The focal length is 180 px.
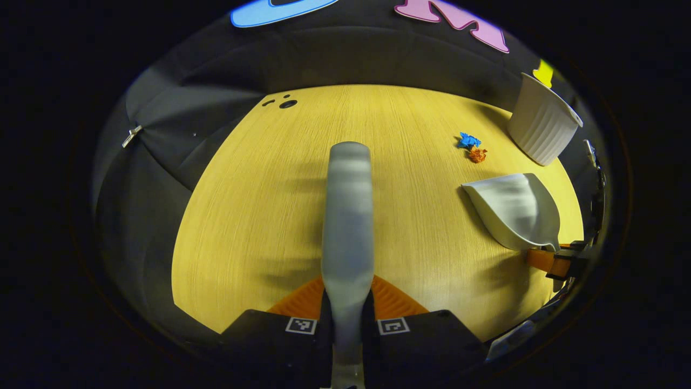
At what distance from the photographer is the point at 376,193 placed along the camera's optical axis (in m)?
0.238

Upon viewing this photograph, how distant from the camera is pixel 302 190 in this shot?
250 millimetres

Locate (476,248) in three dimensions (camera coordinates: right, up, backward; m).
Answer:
(0.182, -0.080, -0.178)

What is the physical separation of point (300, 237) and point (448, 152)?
300 millimetres

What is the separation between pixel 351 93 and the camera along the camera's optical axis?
16.30 inches

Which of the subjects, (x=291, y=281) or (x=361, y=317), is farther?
(x=291, y=281)

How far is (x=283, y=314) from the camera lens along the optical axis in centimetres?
7.4

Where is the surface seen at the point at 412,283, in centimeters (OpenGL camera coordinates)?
(7.9, -11.5, -16.9)

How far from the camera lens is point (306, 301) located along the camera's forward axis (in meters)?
0.092

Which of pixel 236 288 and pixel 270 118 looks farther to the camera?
pixel 270 118

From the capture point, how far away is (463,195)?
223 millimetres

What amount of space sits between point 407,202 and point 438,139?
7.27 inches

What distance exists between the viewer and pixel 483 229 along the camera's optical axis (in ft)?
0.621

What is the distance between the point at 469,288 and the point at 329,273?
0.640 ft

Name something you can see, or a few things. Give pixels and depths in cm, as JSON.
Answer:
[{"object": "desktop", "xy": [259, 205], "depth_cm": 24.2}]

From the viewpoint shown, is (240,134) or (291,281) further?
(240,134)

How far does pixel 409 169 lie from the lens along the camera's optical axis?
0.845 feet

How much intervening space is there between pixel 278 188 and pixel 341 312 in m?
0.219
